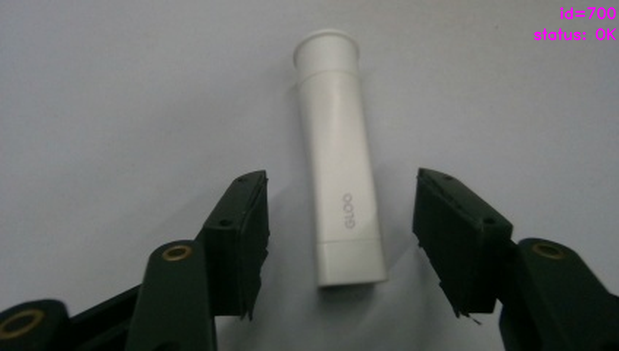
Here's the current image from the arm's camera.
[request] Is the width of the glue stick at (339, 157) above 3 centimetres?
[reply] no
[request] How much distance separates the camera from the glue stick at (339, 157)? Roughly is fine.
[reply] The camera's distance to the glue stick at (339, 157) comes out to 10 centimetres.
